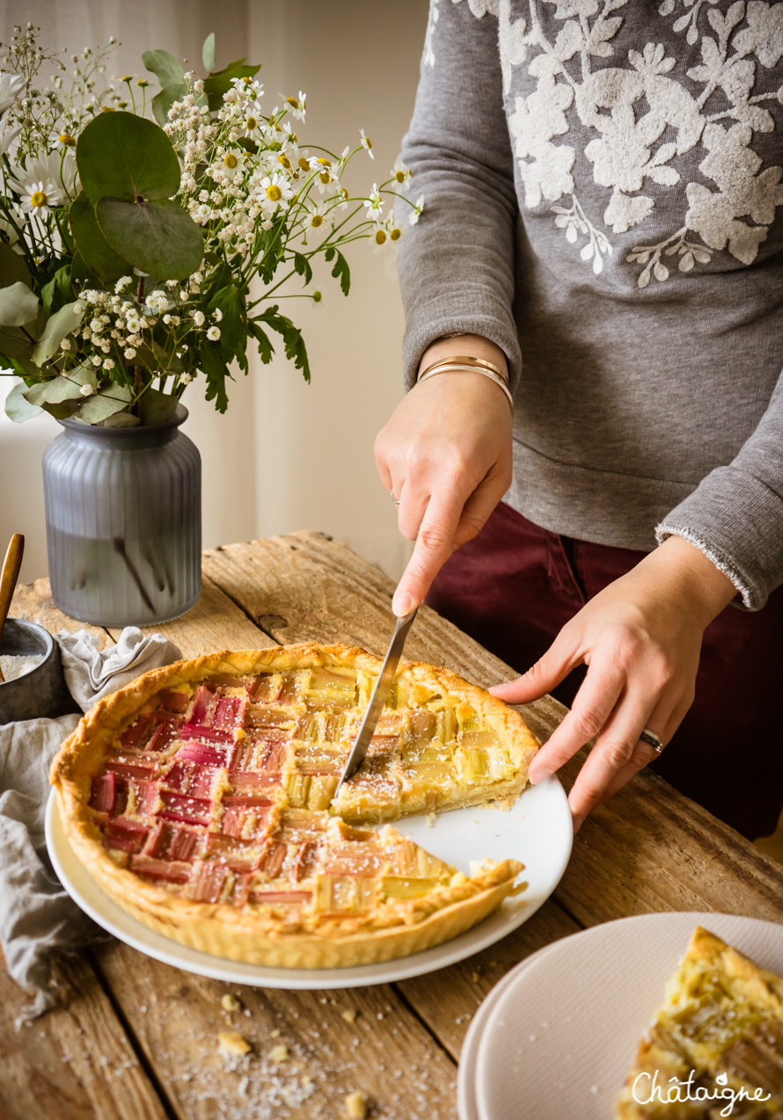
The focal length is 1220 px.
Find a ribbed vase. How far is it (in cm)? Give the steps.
Pixel: (124, 521)
Edges: (122, 429), (127, 624)
Size in the image = √((127 - 122)² + (624 - 429)²) = 195 px
Real size ≈ 15.1 cm
Depth = focal length · real size / size in the image = 1220 · 15.1 / 195 = 94.5 cm
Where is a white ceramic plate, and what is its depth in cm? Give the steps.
Pixel: (445, 840)
Edges: (95, 920), (566, 858)
Size in the image = √((566 - 95)² + (920 - 858)²) = 475 px
Real size ≈ 27.0 cm
Depth = focal length · real size / size in the image = 1220 · 27.0 / 475 = 69.3 cm
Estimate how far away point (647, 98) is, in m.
0.869
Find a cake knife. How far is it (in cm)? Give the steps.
Pixel: (378, 697)
Edges: (336, 796), (414, 607)
Size in the image = √((414 - 336)² + (796 - 607)²) = 204 px
Real size ≈ 13.4 cm
Depth = focal length · real size / size in the image = 1220 · 13.4 / 204 = 80.1 cm
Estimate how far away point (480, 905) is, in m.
0.652
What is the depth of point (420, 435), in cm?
82.7
